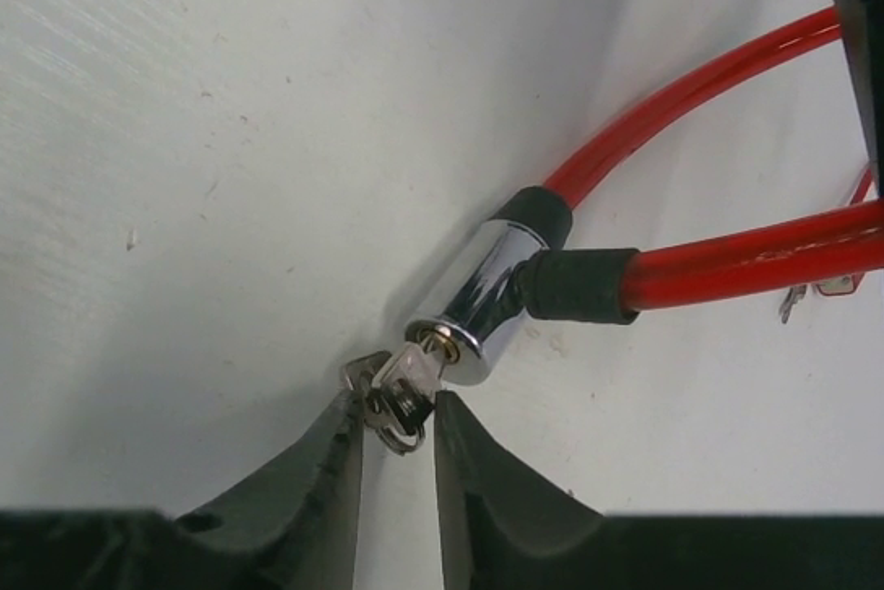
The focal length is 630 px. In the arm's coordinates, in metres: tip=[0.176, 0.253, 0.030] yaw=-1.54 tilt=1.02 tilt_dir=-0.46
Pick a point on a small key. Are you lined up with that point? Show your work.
Small key: at (411, 374)
Where the gripper would land if it went straight down: (399, 404)
Error right in the image ≈ 0.002 m
Error up in the image ≈ 0.007 m
Image right, in the arm's axes = (cos(yaw), sin(yaw)) = (cos(-1.54), sin(-1.54)) = (0.031, -1.000)
Image up, in the arm's axes = (-sin(yaw), cos(yaw)) = (1.000, 0.031)
Move = error right × image right + error up × image up = 0.002 × (0.031, -1.000) + 0.007 × (1.000, 0.031) = (0.007, -0.002) m
Goal = tip + move = (0.176, 0.253) + (0.007, -0.002) = (0.183, 0.251) m
Distance to move = √(0.007² + (-0.002)²) = 0.007 m
Lined up (within 0.02 m)? 0.007 < 0.02, so yes
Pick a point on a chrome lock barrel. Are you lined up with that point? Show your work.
Chrome lock barrel: at (481, 312)
Where the gripper would land if it went straight down: (399, 404)
Error right in the image ≈ 0.019 m
Error up in the image ≈ 0.021 m
Image right, in the arm's axes = (cos(yaw), sin(yaw)) = (cos(-1.54), sin(-1.54)) = (0.031, -1.000)
Image up, in the arm's axes = (-sin(yaw), cos(yaw)) = (1.000, 0.031)
Move = error right × image right + error up × image up = 0.019 × (0.031, -1.000) + 0.021 × (1.000, 0.031) = (0.022, -0.018) m
Goal = tip + move = (0.176, 0.253) + (0.022, -0.018) = (0.198, 0.235) m
Distance to move = √(0.022² + (-0.018)²) = 0.028 m
Lined up (within 0.02 m)? 0.028 ≥ 0.02, so no
